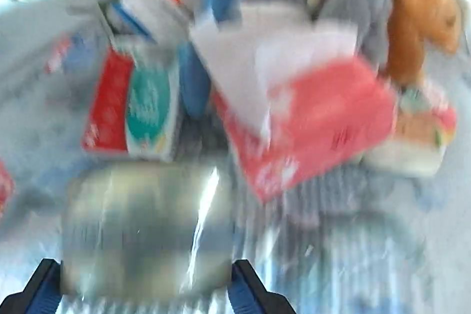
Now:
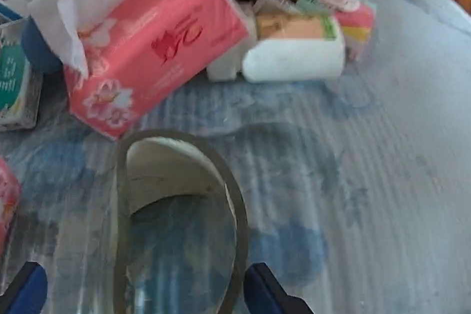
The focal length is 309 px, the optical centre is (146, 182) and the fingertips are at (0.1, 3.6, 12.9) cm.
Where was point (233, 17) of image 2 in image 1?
[389, 122]
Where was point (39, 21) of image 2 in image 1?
[211, 65]
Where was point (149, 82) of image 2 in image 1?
[314, 162]
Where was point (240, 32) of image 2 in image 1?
[387, 134]
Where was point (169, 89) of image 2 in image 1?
[324, 171]
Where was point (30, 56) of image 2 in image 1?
[188, 95]
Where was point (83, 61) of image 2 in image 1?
[268, 130]
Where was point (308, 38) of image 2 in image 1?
[421, 141]
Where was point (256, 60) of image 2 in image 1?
[381, 154]
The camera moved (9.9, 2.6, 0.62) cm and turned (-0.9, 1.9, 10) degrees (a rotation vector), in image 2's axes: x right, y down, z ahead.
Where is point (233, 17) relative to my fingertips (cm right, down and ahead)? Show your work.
Same point in image 1: (389, 122)
Lens distortion: too large to triangulate
Estimated depth ≈ 15.6 cm
Right of the camera ≈ 5.0 cm
Down from the camera ≈ -9.5 cm
From the fingertips = (right, down, depth) - fingertips = (5.0, -9.5, 15.6) - (0.1, 3.6, 12.9) = (4.9, -13.1, 2.7) cm
Between the fingers? no
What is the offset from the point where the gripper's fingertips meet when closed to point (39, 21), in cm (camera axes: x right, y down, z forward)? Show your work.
Same point in image 1: (211, 65)
Lens distortion: too large to triangulate
Estimated depth ≈ 17.6 cm
Right of the camera ≈ -7.1 cm
Down from the camera ≈ -10.6 cm
From the fingertips = (right, down, depth) - fingertips = (-7.1, -10.6, 17.6) - (0.1, 3.6, 12.9) = (-7.2, -14.2, 4.7) cm
Between the fingers? no
